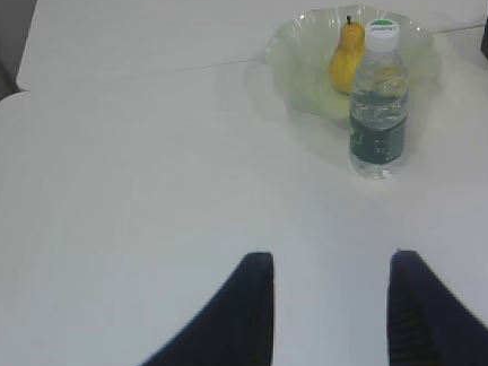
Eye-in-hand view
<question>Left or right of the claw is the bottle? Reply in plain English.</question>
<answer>To grasp the bottle, the jaws have to slide right.</answer>
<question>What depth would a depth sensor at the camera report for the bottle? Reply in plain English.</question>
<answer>The image puts the bottle at a depth of 0.532m.</answer>
